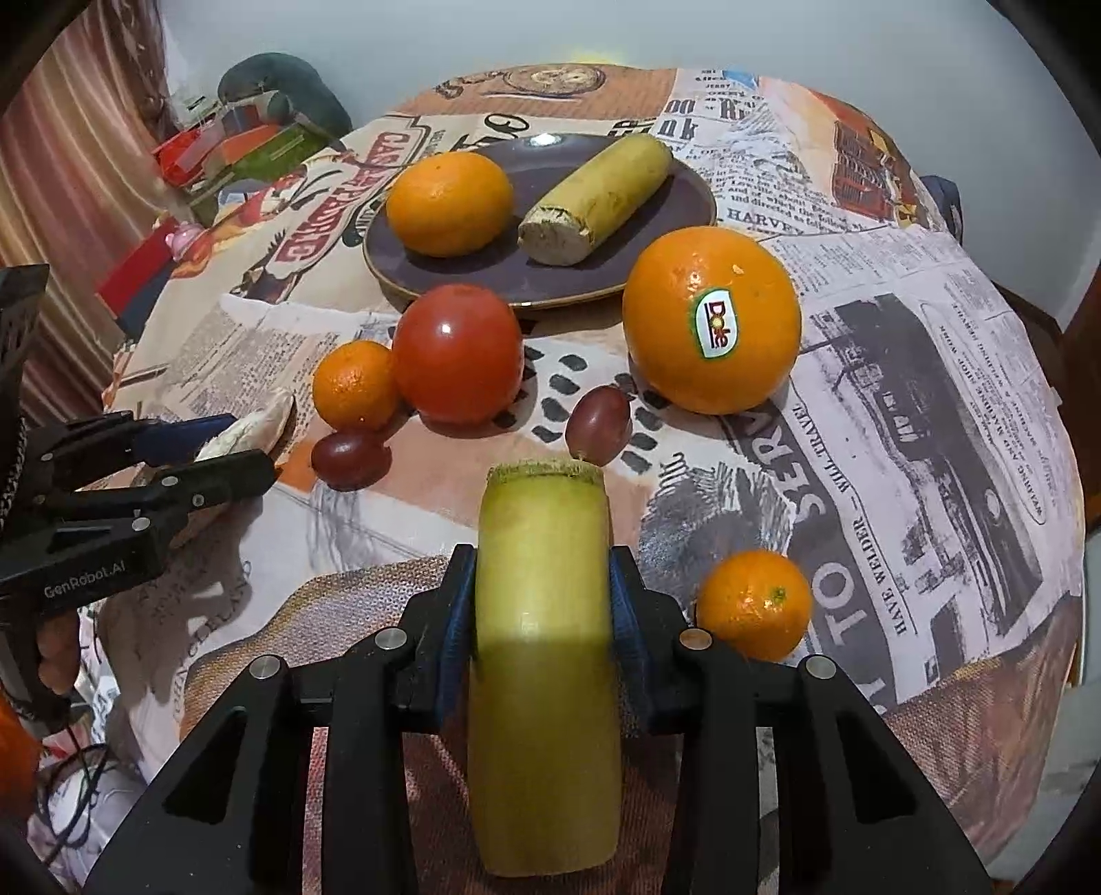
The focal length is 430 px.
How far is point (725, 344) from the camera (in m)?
0.11
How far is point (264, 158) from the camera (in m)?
0.92
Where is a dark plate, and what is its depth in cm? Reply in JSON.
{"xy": [533, 162], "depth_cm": 23.5}
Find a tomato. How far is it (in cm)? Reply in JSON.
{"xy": [456, 340], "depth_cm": 12.6}
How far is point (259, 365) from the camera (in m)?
0.20
